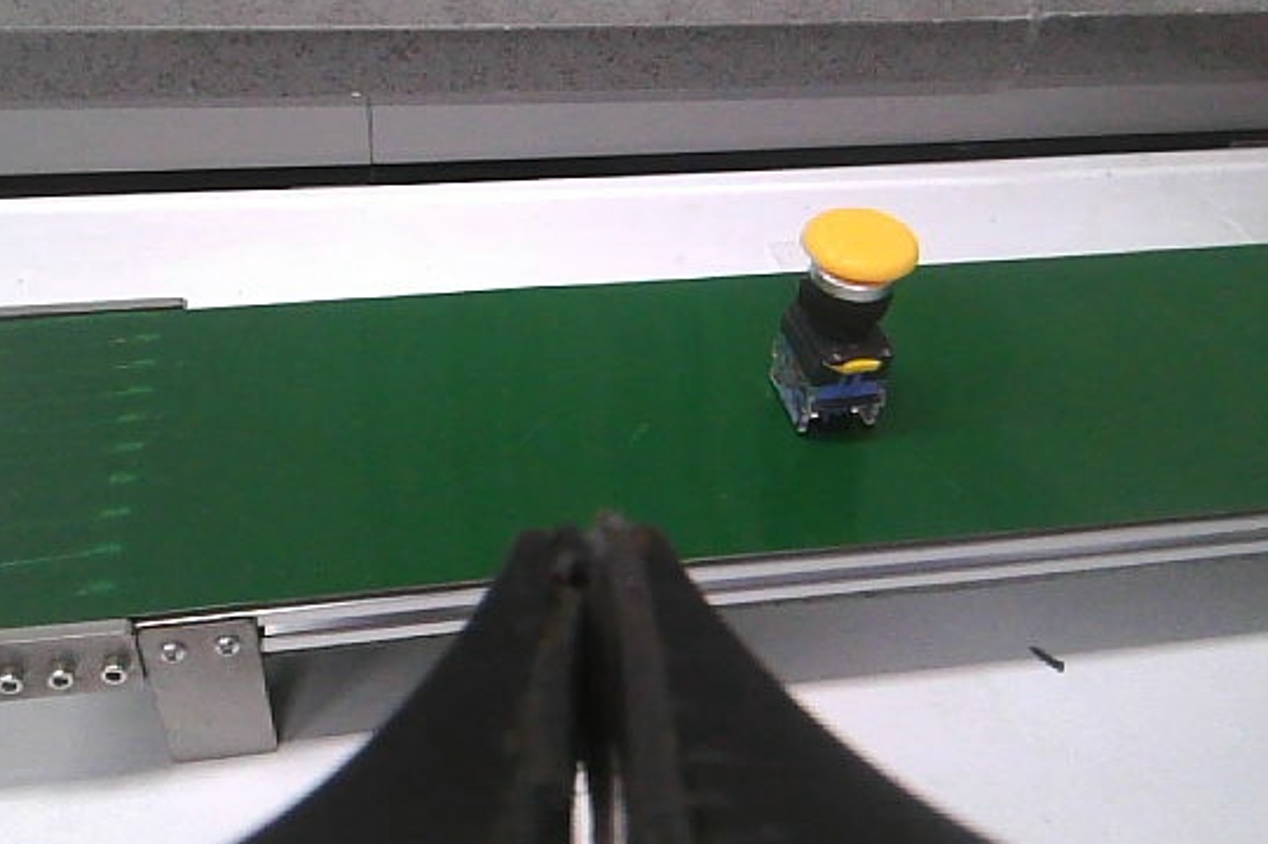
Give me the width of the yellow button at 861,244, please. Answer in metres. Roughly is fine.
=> 0.04 metres
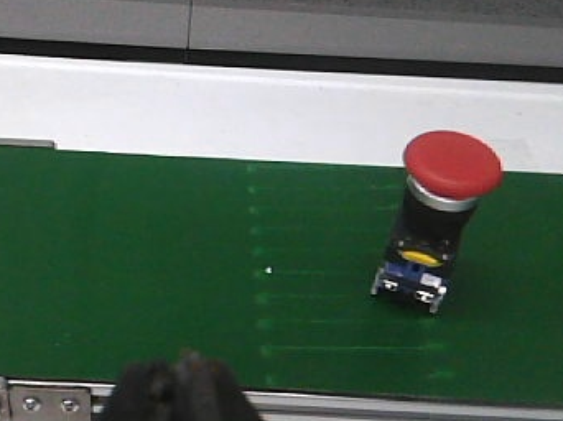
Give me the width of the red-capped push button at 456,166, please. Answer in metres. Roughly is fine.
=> 0.04 metres
